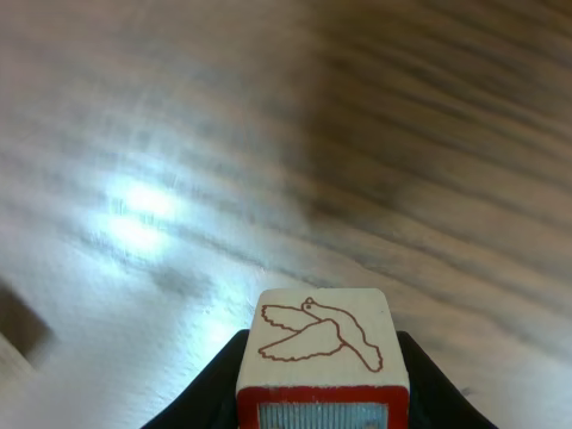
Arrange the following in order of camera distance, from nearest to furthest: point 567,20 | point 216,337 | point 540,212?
point 567,20 < point 540,212 < point 216,337

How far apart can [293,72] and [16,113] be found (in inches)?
3.10

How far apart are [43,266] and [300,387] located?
0.352ft

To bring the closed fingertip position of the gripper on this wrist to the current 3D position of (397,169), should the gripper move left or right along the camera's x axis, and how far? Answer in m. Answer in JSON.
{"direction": "right", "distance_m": 0.027}

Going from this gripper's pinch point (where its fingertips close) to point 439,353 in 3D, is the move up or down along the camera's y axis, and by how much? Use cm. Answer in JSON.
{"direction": "down", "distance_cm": 2.0}

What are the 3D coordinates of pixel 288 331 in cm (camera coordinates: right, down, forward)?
(0.1, 2.3, 7.8)

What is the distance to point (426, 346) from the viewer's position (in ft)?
0.475

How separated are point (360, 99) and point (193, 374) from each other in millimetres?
118

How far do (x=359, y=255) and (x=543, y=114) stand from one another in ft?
0.236

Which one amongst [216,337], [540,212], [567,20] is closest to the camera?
[567,20]

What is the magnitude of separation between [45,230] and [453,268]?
0.135 metres

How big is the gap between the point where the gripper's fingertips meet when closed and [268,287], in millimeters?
43

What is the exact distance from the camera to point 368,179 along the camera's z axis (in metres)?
0.119

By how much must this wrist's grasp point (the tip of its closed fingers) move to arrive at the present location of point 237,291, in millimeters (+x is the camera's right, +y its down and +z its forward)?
(-24, -7, 41)

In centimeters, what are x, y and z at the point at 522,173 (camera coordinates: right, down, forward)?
(7.6, -1.3, 11.7)

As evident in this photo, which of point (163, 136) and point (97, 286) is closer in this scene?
point (163, 136)

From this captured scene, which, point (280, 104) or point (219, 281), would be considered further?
point (219, 281)

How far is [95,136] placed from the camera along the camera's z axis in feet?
0.382

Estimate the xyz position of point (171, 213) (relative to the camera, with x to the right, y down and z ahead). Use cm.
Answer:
(-3.6, 0.0, 12.5)

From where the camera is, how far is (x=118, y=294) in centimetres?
13.8

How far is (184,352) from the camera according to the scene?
14.7 cm

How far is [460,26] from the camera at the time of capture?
0.102 m

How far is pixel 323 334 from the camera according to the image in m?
0.076

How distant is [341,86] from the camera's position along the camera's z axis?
0.109 m

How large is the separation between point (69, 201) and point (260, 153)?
61 millimetres

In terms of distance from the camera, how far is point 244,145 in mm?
117
